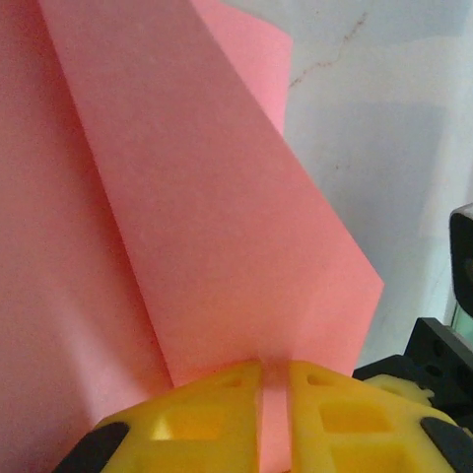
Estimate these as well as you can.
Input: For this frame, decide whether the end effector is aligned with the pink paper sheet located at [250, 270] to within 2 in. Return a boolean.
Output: True
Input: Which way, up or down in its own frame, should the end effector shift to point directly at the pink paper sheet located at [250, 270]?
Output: Up
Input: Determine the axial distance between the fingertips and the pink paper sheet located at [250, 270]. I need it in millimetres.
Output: 11 mm
